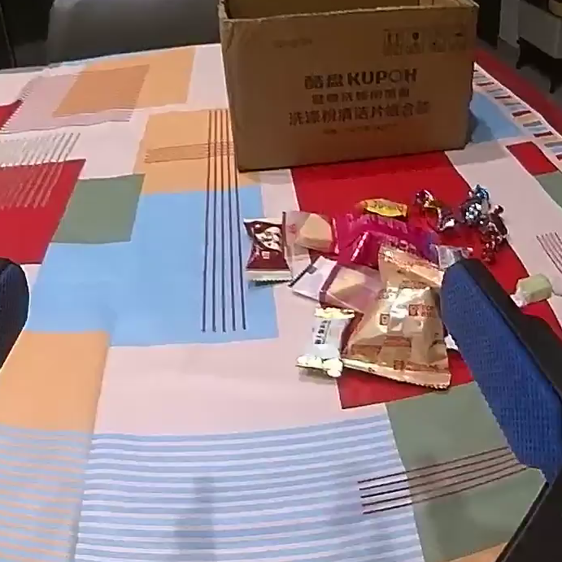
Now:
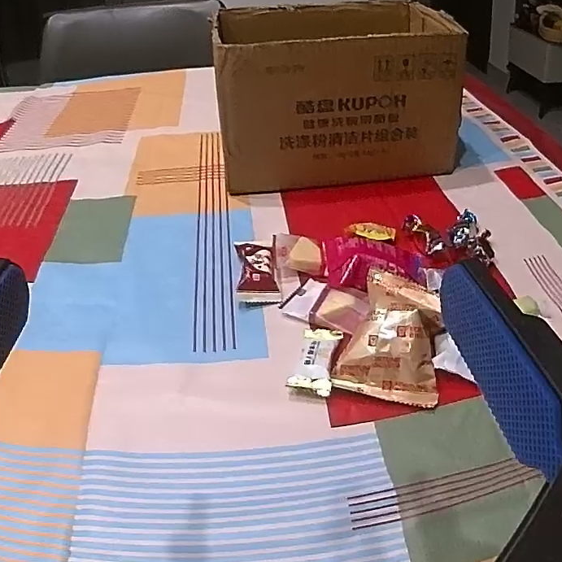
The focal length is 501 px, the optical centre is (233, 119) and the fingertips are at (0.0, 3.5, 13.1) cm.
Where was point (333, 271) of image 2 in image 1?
[344, 248]
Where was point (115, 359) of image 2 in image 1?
[124, 340]
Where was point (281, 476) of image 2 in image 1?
[290, 458]
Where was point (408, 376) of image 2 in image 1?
[420, 356]
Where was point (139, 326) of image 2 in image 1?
[147, 306]
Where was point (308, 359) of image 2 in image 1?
[319, 339]
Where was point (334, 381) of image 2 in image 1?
[345, 361]
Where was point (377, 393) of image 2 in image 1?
[389, 373]
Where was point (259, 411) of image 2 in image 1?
[269, 392]
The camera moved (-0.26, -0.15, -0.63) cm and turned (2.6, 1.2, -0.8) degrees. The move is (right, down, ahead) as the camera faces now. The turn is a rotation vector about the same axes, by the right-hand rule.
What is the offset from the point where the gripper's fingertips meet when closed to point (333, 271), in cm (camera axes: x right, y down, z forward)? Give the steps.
Same point in image 1: (344, 248)
Lens distortion: small
Corrected for the turn = (344, 248) rotated by (-2.6, -1.2, 0.8) degrees = (332, 273)
Shift in y = 273 - 271 = 2 px, too small to triangulate
Depth ≈ 34.9 cm
Right of the camera ≈ 7.3 cm
Down from the camera ≈ 11.1 cm
From the fingertips = (right, down, depth) - fingertips = (7.3, 11.1, 34.9) - (0.0, 3.5, 13.1) = (7.3, 7.6, 21.8) cm
Between the fingers? no
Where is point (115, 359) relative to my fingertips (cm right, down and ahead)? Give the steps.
Same point in image 1: (124, 340)
Lens distortion: too large to triangulate
Depth ≈ 30.4 cm
Right of the camera ≈ -8.0 cm
Down from the camera ≈ 16.2 cm
From the fingertips = (right, down, depth) - fingertips = (-8.0, 16.2, 30.4) - (0.0, 3.5, 13.1) = (-8.0, 12.7, 17.3) cm
Between the fingers? no
